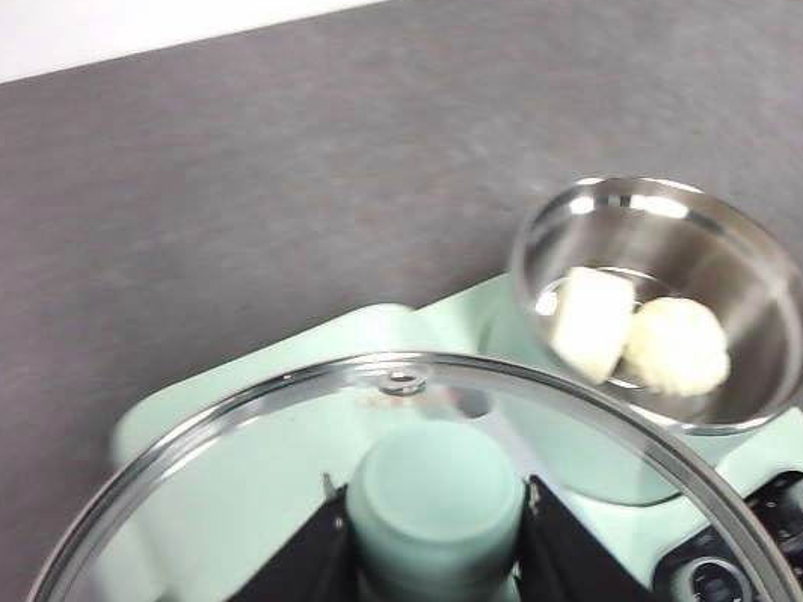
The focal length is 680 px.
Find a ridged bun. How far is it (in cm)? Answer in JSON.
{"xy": [679, 344], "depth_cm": 35.4}
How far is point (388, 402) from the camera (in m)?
0.177
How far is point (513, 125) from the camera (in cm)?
61.0
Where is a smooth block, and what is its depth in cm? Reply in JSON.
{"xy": [593, 317], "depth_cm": 34.8}
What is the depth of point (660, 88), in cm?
67.2
